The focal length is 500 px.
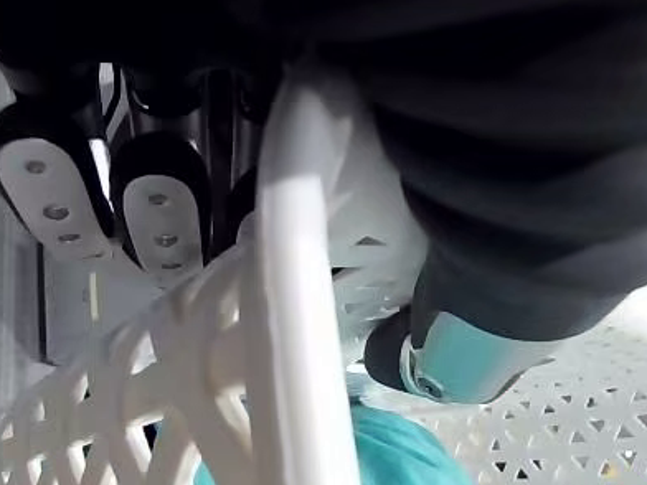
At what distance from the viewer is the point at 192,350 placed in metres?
0.073

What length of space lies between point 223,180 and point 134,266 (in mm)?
33

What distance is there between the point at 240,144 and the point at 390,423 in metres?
0.114

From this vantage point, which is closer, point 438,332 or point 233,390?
point 233,390

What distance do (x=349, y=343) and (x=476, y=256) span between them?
60 millimetres

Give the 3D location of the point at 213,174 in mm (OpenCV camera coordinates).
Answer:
(-23, -14, 102)

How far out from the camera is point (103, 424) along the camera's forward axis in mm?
89

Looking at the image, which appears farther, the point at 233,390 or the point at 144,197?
the point at 144,197

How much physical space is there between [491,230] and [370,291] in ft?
0.126

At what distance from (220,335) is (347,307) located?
4.7 centimetres

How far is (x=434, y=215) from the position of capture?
0.075 m

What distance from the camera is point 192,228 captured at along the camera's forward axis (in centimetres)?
10.1

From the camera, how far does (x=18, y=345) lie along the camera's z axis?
2.646 feet

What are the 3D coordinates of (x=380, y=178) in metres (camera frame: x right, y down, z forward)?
(0.008, -0.009, 0.075)

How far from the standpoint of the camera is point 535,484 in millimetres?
219

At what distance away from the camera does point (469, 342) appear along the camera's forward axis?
0.094 metres

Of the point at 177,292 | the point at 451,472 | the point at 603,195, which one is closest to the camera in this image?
the point at 603,195

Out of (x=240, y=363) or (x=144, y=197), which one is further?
(x=144, y=197)

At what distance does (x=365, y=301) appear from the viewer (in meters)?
0.109

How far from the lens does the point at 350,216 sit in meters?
0.080

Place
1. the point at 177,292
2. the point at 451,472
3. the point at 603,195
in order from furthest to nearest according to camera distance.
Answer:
the point at 451,472 → the point at 177,292 → the point at 603,195

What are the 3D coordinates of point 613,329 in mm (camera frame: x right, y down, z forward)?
(102, 32, 185)

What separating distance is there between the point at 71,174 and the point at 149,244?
0.021m
